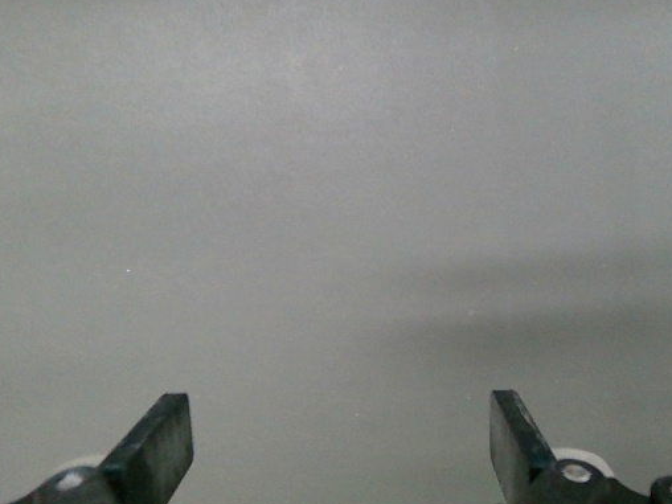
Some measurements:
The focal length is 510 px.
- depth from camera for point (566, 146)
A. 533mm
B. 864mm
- A
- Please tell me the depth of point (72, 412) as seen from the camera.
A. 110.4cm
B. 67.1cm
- B
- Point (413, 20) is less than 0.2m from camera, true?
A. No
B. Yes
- A
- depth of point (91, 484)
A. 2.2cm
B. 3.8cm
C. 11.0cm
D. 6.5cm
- C
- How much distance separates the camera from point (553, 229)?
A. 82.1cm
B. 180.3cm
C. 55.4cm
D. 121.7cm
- C
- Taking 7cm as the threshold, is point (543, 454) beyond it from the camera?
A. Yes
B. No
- A
